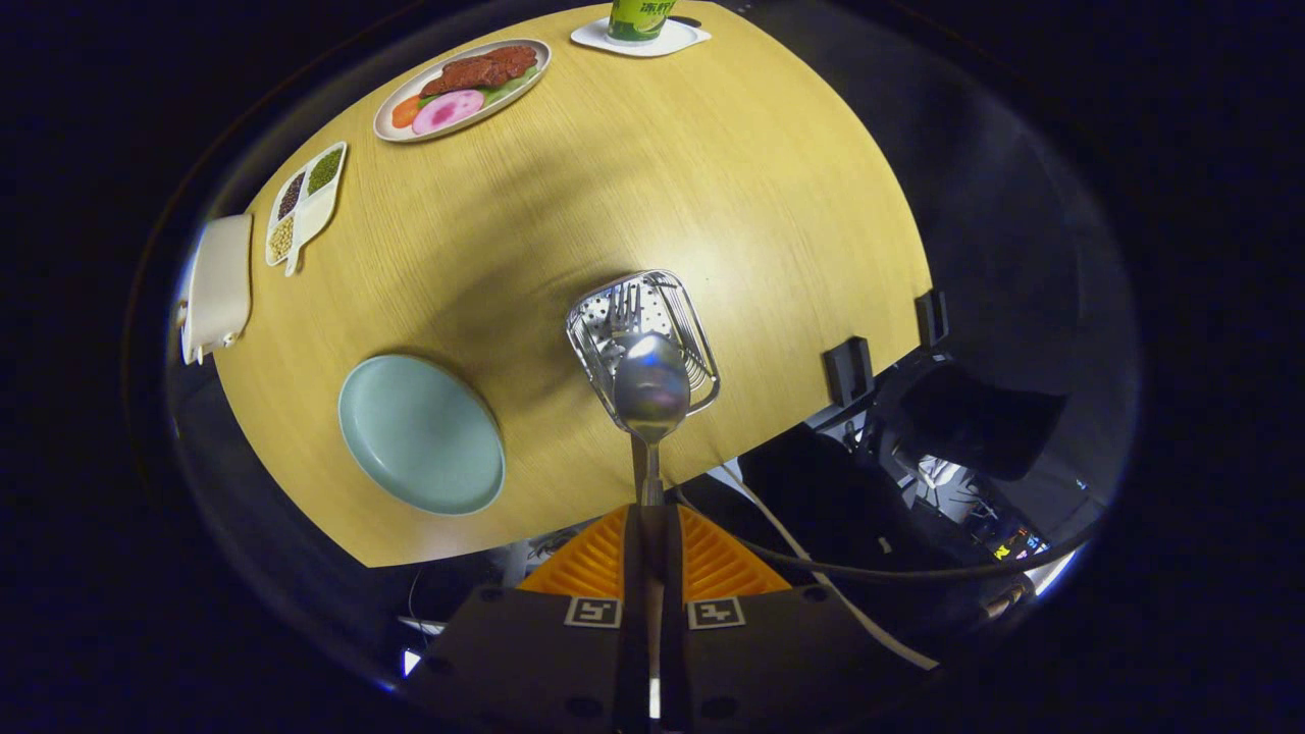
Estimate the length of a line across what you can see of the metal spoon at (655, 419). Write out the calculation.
True span ~ 3.0 cm
Opposite edges: (619, 419), (682, 419)
Span in the image = 682 - 619 = 63 px
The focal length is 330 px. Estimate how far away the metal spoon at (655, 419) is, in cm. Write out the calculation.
Distance from the camera = focal length * true span / span in the image = 330 * 3.0 / 63 = 15.7 cm
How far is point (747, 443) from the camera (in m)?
0.373
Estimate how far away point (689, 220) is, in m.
0.267
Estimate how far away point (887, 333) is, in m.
0.362
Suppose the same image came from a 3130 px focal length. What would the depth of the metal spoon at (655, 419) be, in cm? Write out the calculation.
Distance from the camera = focal length * true span / span in the image = 3130 * 3.0 / 63 = 149.0 cm
